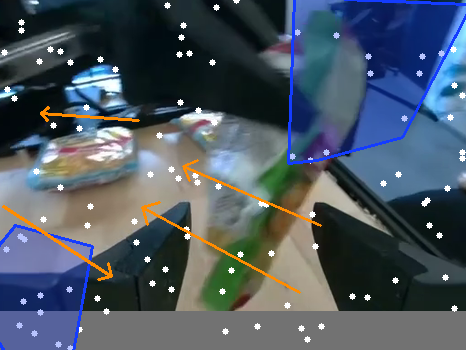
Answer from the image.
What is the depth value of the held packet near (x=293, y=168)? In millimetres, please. Roughly 107 mm.
